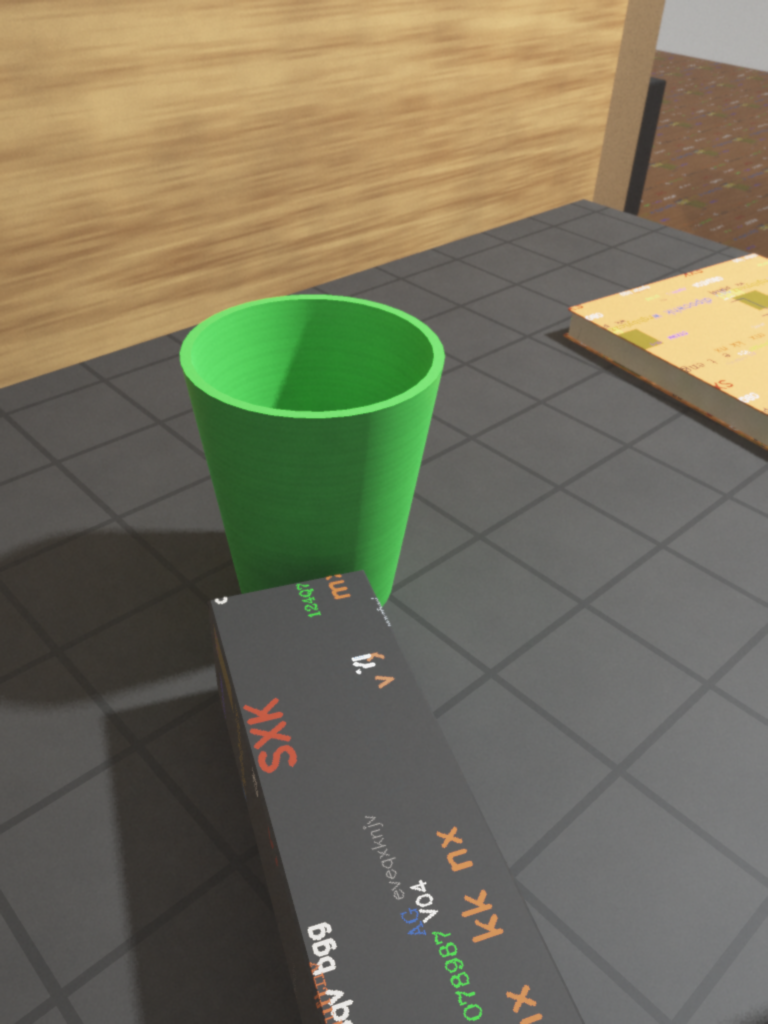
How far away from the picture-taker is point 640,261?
1.836 ft

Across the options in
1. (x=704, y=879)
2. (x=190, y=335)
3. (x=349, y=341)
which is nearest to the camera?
(x=704, y=879)

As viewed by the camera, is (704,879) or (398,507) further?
(398,507)

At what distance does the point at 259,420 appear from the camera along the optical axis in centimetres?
22.9

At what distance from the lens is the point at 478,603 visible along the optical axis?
0.996 ft

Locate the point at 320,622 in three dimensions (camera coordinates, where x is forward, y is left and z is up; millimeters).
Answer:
(239, 17, -30)

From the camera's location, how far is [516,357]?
0.449 meters

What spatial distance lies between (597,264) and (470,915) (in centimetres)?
46.0

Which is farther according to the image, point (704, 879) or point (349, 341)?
point (349, 341)

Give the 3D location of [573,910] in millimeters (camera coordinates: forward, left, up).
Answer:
(218, -47, -98)

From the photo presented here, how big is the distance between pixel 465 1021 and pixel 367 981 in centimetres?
1.9

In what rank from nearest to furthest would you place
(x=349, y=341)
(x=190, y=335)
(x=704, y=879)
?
(x=704, y=879) < (x=190, y=335) < (x=349, y=341)

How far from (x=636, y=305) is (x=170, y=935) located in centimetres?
38.1

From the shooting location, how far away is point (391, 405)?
23.2cm

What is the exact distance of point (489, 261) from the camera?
0.550 m

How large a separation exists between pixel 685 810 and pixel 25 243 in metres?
0.341

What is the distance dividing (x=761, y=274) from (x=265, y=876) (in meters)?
0.443

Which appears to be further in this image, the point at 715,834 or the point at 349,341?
the point at 349,341

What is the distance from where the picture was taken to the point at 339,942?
0.170 metres

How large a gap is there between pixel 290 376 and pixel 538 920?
7.06 inches

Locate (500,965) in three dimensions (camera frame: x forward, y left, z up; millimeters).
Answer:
(168, -22, -86)

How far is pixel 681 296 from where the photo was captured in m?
0.479

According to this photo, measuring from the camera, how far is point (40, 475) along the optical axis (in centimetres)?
35.3
